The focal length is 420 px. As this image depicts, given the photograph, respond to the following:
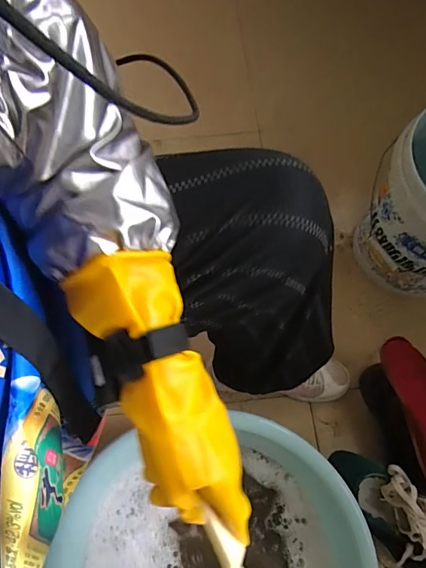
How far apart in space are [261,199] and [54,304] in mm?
194

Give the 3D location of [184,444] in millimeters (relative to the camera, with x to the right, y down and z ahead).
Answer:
(-21, 116, 280)

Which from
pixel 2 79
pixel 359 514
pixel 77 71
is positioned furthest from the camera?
pixel 359 514

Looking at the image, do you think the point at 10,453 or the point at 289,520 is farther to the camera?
the point at 289,520

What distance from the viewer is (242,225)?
356 mm

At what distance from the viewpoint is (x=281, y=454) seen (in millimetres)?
622

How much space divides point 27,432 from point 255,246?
0.23m

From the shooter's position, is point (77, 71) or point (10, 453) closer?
point (77, 71)

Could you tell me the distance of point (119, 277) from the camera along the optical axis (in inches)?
10.66

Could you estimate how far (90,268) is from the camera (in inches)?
10.75

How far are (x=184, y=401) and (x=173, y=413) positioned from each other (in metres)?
0.01

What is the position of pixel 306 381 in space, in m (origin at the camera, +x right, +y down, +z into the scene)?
(0.155, 0.171, 0.694)

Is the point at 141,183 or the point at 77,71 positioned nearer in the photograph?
the point at 77,71

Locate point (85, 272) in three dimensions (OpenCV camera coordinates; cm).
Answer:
(-8.4, -0.4, 27.6)

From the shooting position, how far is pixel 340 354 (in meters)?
0.79

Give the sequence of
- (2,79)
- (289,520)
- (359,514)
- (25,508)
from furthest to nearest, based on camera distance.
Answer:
(289,520)
(359,514)
(25,508)
(2,79)

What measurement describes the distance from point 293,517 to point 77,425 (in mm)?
392

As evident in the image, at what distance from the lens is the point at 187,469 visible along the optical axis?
0.28 m

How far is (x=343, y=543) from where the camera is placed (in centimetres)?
57.7

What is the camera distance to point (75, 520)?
1.895ft

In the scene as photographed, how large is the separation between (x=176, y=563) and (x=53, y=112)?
609mm

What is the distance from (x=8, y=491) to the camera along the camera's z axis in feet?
0.83

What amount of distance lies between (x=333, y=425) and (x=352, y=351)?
146mm
